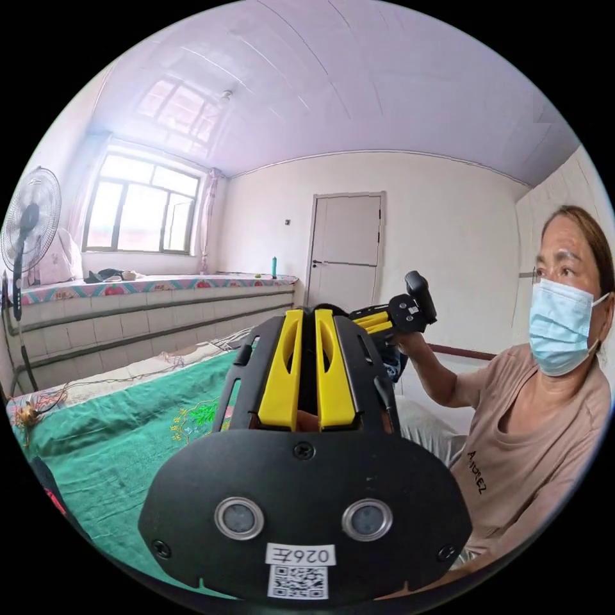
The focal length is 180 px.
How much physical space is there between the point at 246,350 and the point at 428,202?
3.04m

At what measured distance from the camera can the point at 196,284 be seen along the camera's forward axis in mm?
1513

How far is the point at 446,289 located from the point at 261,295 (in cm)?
258.0

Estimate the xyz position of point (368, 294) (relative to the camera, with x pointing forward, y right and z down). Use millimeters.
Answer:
(2626, 886, -284)

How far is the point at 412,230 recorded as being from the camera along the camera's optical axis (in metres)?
2.17

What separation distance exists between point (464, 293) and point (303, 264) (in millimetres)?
2530

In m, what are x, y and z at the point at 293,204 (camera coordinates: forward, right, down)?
(2.855, -0.286, -1.929)

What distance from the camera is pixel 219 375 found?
727mm

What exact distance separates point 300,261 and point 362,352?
3.03 metres

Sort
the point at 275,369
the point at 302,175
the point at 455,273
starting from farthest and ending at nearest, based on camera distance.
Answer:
1. the point at 302,175
2. the point at 455,273
3. the point at 275,369

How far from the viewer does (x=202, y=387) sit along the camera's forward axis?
24.66 inches

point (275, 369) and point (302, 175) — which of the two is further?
point (302, 175)

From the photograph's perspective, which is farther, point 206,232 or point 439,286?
point 206,232

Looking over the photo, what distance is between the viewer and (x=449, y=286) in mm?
2059

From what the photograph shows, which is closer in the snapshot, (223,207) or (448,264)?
(448,264)

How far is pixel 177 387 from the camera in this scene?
573 mm

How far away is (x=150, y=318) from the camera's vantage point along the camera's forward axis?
114.1cm

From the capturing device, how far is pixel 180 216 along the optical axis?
9.242 ft

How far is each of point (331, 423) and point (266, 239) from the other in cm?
349.6

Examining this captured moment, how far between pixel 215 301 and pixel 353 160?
118.46 inches

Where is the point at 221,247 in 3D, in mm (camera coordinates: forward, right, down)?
(3622, -1971, -1469)

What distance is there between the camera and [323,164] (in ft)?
8.27

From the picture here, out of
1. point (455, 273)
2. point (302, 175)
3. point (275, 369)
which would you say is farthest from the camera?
point (302, 175)
